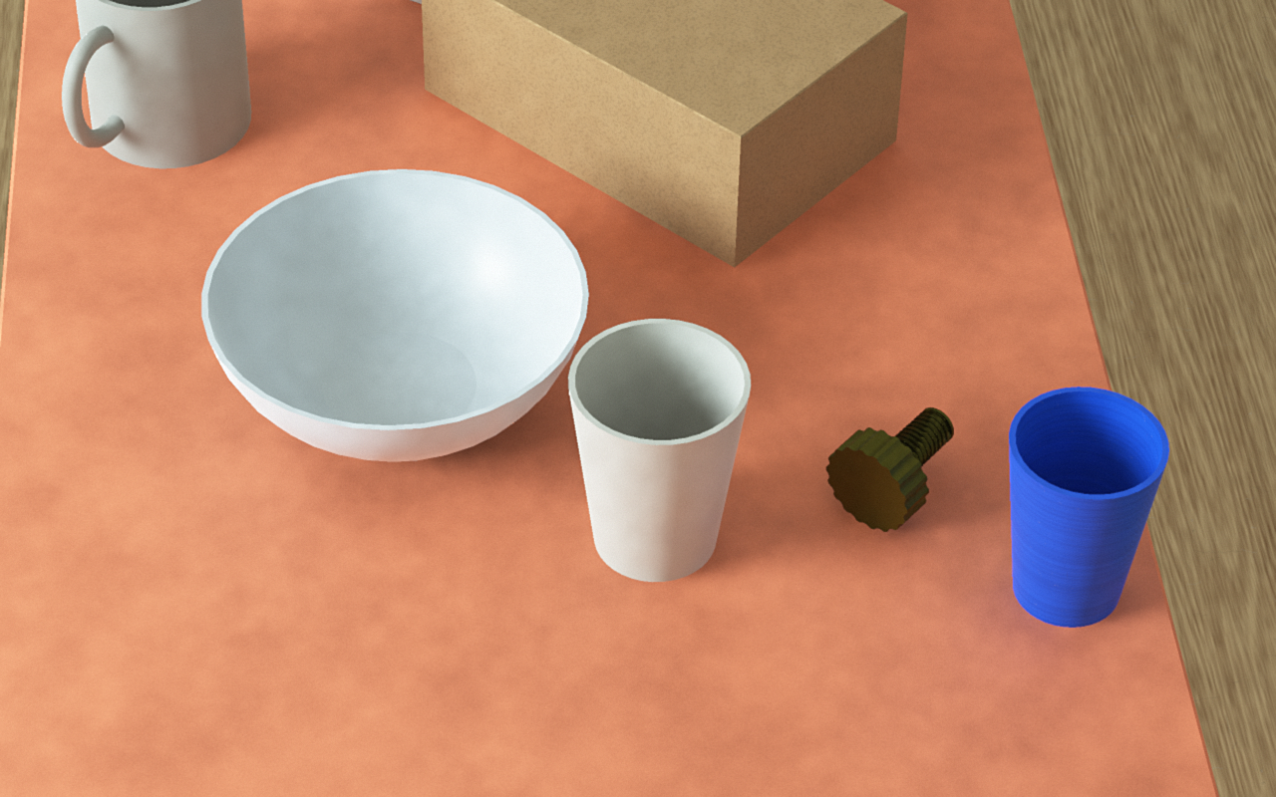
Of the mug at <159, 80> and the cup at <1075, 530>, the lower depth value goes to the cup.
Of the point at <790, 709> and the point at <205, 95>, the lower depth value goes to the point at <790, 709>.
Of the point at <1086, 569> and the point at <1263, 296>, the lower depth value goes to the point at <1086, 569>.
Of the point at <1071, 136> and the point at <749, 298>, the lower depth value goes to the point at <749, 298>.
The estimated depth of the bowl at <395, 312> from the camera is 1.69 metres.
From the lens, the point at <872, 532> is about 1.60 metres away.
